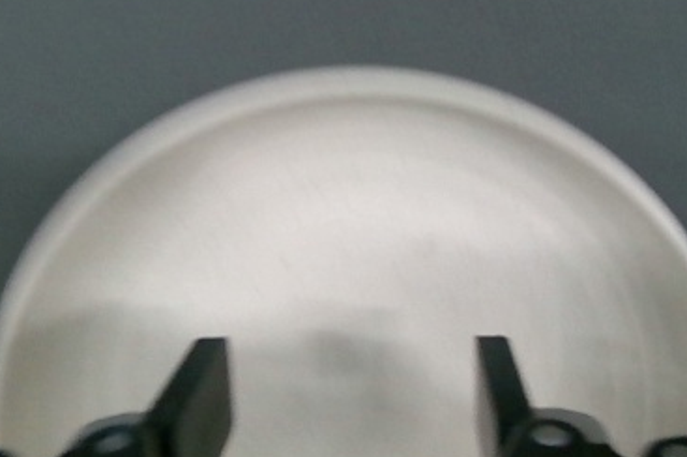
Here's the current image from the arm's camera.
(1) if the hand moves 3 in straight ahead, does it still fall short of the plate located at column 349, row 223
Yes or no?
Solution: no
(2) Up-down offset from the TCP line to the plate, per the wrist camera? Answer in inches.
Solution: 1.3 up
